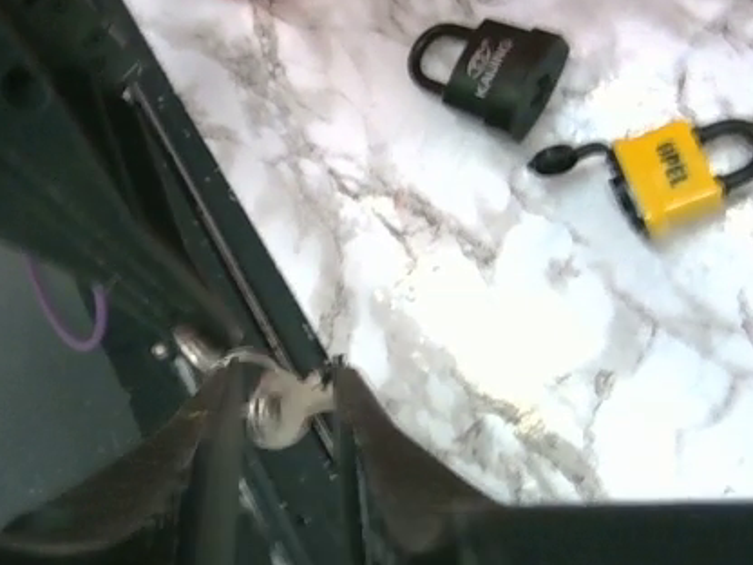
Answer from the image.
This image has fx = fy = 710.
If the robot picked up the yellow-bodied padlock at (663, 181), would it need to carry it left or right to reach the black padlock at (511, 66)?
Left
The black padlock at (511, 66) remains still. In the picture, must the yellow-bodied padlock at (663, 181) travel down or up to get to it?
Up
Would advancing the gripper 0.3 m along its pointing direction carry the fingertips beyond the point level with the yellow-bodied padlock at (663, 181)?
Yep
